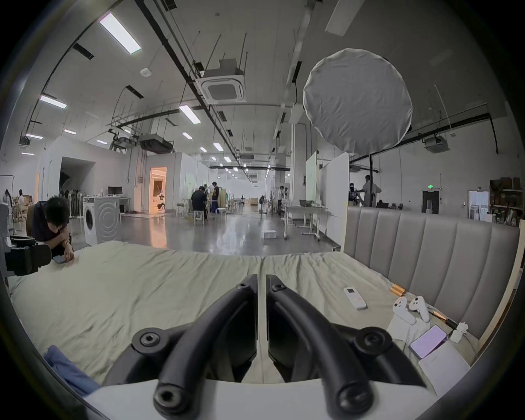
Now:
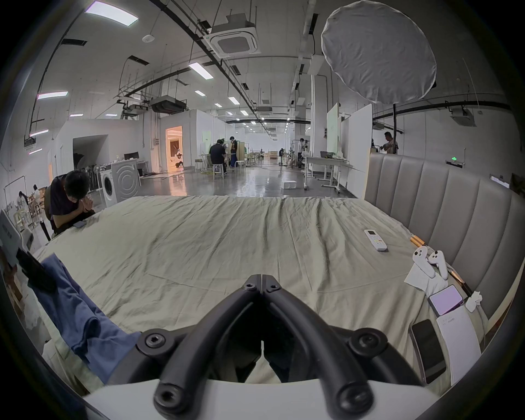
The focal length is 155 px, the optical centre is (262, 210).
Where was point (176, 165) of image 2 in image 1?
[158, 206]
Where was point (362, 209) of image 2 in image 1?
[341, 264]
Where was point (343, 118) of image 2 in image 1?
[321, 166]
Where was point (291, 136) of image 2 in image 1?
[271, 183]
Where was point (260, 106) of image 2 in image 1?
[243, 153]
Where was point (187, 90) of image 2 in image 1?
[176, 131]
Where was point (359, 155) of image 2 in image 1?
[337, 202]
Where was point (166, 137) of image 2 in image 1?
[150, 176]
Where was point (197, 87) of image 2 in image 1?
[185, 130]
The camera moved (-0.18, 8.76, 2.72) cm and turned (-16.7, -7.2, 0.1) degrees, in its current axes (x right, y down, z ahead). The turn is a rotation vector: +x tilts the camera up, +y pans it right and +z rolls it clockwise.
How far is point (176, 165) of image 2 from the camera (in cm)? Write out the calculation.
Match in image 1: (158, 206)
Lens distortion: too large to triangulate
Depth by eye ~ 670.8 cm
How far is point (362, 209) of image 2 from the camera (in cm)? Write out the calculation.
Match in image 1: (341, 264)
Lens distortion: too large to triangulate
Depth by eye ~ 79.9 cm
